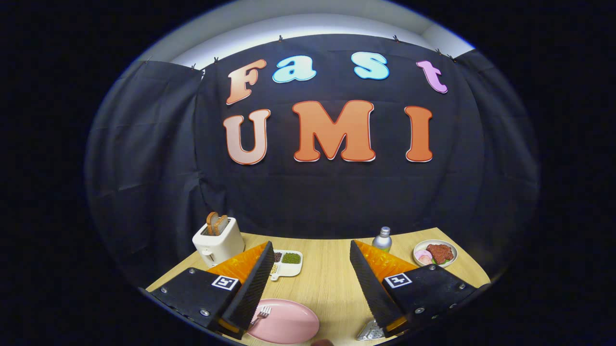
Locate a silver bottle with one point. (383, 239)
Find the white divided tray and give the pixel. (288, 262)
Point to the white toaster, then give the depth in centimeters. (217, 242), 37.0 cm
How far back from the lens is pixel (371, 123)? Around 59.8 cm.
